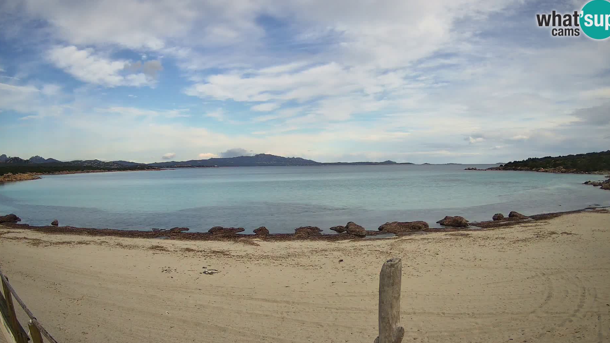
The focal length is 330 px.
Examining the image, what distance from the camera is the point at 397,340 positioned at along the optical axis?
336 centimetres

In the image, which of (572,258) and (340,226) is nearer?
(572,258)

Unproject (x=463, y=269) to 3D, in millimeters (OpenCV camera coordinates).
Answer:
(4570, 2820, 9553)

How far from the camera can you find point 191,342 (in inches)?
228

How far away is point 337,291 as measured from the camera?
801 centimetres

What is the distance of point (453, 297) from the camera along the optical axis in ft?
24.5

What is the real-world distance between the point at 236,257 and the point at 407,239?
764cm

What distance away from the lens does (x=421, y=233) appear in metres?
16.4

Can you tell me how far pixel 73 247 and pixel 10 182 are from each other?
76045mm

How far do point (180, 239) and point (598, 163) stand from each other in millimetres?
87417

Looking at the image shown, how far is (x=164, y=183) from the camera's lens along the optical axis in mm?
69044

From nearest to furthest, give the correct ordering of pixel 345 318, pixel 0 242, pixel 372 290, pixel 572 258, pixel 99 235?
1. pixel 345 318
2. pixel 372 290
3. pixel 572 258
4. pixel 0 242
5. pixel 99 235

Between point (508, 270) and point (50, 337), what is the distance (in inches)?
401

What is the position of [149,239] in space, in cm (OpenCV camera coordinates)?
(-748, 327, 1613)

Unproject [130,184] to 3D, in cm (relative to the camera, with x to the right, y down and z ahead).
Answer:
(-3451, 259, 6615)

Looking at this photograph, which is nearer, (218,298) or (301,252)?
(218,298)

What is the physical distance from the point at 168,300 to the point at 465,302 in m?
6.55

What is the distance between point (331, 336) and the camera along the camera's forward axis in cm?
595

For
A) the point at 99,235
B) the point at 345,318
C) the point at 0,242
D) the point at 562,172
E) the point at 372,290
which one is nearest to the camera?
the point at 345,318

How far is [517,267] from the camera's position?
9.45 meters

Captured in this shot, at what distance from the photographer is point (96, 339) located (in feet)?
19.1

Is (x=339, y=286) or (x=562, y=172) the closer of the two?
(x=339, y=286)

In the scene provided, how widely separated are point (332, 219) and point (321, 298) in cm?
1503
